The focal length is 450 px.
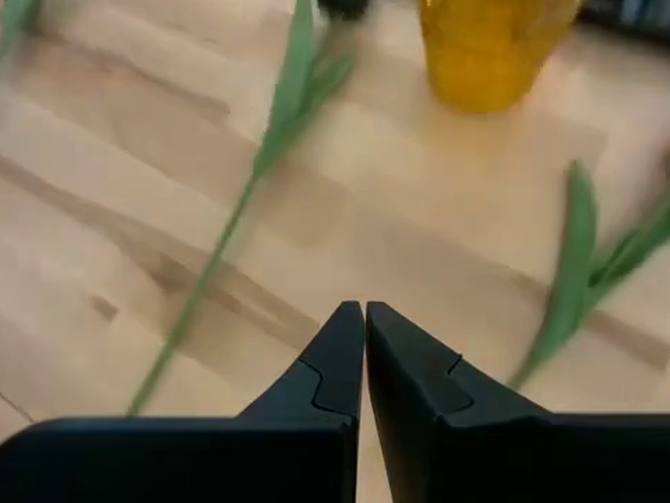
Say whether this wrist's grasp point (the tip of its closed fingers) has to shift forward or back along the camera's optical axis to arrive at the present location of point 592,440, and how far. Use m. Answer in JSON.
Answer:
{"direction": "back", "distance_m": 0.074}

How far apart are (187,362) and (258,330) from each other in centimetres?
4.7

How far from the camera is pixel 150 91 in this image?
29.7 cm

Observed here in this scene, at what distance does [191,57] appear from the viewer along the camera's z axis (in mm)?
294

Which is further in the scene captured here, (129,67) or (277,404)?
(129,67)

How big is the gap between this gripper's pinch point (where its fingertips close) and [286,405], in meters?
0.05

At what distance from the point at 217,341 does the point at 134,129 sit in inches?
5.91

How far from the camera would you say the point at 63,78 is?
312 millimetres

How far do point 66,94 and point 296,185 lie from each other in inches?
7.23

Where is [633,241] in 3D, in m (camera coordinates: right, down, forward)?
(0.144, -0.005, 0.220)

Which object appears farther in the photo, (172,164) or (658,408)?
(172,164)

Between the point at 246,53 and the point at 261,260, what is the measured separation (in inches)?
5.28

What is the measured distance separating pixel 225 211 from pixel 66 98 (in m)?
0.15

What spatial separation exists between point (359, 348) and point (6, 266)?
0.31 meters

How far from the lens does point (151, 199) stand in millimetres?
284

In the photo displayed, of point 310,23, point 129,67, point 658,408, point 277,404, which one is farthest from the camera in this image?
point 129,67

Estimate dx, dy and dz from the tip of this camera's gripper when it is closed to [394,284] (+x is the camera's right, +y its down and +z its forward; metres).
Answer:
(0.023, 0.000, 0.138)

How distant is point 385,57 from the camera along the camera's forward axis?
268 mm

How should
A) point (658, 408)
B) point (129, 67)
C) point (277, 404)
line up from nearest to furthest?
point (277, 404), point (658, 408), point (129, 67)

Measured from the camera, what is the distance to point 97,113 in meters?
0.30

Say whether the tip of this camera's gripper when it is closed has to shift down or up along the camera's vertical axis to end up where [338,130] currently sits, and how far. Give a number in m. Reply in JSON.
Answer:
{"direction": "up", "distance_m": 0.089}

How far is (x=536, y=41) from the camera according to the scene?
0.630ft

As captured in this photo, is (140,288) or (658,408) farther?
(140,288)

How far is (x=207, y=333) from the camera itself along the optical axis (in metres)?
0.26

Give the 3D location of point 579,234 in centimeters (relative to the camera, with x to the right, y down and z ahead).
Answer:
(12.4, -0.9, 23.1)

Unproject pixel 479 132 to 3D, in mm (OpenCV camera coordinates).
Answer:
(80, -66, 251)

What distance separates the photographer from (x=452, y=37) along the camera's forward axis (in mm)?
199
